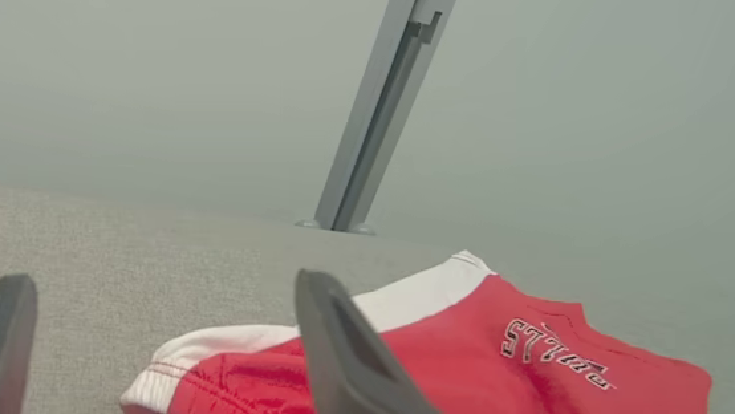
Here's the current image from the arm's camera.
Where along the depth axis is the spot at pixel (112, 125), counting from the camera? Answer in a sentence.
Along the camera's viewing axis, the spot at pixel (112, 125) is 63.4 cm out.
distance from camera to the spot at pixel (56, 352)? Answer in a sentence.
In camera coordinates, the spot at pixel (56, 352) has a depth of 25.5 cm.
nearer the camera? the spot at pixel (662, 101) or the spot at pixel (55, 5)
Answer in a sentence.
In this photo, of the spot at pixel (662, 101) and the spot at pixel (55, 5), the one closer to the camera is the spot at pixel (55, 5).
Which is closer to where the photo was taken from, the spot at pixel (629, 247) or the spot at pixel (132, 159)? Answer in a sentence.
In the depth comparison of the spot at pixel (629, 247) and the spot at pixel (132, 159), the closer one is the spot at pixel (132, 159).
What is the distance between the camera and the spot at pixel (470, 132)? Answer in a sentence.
Relative to the camera, the spot at pixel (470, 132) sits at a depth of 81.9 cm.
